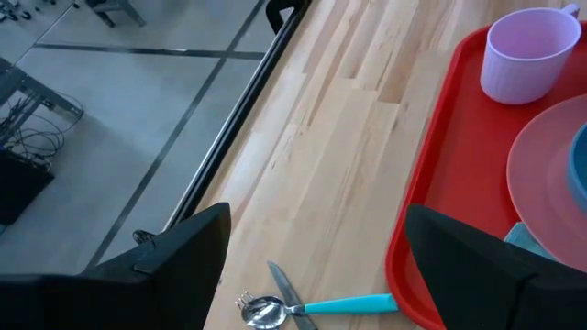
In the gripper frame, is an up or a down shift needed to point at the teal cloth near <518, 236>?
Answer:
down
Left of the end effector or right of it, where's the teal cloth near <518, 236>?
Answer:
right
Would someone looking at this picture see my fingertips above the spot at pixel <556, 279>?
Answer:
Yes
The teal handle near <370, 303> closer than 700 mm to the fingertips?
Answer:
Yes
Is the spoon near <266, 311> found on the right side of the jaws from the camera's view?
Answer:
No
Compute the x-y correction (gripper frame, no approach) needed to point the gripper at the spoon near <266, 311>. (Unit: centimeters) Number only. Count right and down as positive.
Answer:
(-4.9, 25.1)
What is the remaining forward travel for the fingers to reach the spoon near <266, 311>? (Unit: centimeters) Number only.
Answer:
20.0
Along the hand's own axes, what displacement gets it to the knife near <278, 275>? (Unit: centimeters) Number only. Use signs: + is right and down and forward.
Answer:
(-3.5, 22.5, 23.8)
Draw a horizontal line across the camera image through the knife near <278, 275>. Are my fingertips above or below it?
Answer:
Above
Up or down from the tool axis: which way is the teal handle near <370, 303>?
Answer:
down
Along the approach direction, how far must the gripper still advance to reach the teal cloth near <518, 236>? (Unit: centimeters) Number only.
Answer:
18.2
